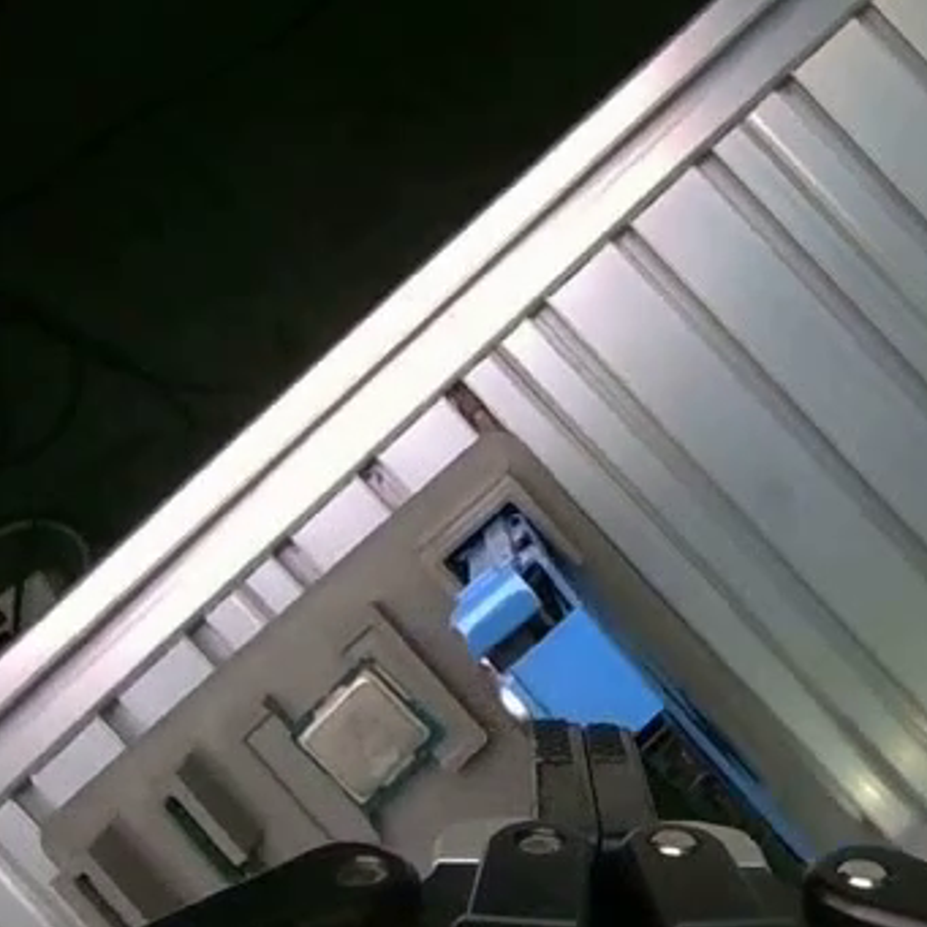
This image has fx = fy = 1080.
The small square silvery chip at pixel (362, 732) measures 0.035 m across.
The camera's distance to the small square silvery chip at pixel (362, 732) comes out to 0.344 m.
